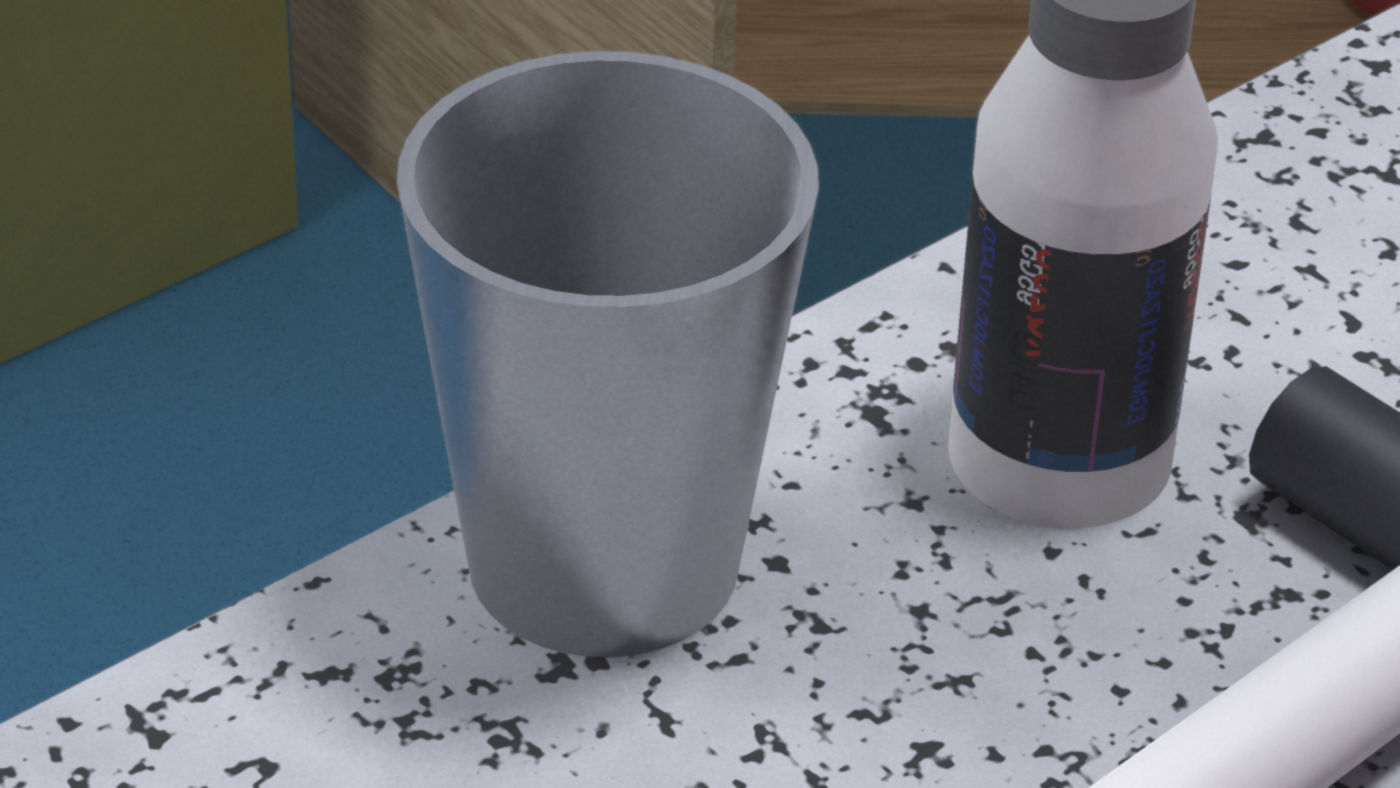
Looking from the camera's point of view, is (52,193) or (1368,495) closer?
(1368,495)

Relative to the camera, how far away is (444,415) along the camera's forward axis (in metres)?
0.69

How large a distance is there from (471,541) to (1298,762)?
0.16 m

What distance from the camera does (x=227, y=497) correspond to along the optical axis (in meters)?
2.06

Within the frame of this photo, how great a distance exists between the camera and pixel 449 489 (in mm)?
2075

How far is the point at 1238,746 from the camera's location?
66.6cm

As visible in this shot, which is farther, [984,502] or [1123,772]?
[984,502]

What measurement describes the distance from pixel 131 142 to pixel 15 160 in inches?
3.02

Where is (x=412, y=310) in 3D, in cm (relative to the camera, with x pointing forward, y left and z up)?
(219.2, 16.8, 4.9)

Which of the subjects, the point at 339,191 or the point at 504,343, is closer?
the point at 504,343

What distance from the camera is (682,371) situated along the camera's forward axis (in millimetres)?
660

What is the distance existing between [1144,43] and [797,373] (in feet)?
0.43

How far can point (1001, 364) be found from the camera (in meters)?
0.73

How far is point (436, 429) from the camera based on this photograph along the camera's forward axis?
2.11 m

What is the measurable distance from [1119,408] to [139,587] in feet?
4.40

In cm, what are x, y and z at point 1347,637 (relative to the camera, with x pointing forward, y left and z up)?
(68.7, -11.9, -4.5)

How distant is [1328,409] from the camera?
28.94 inches
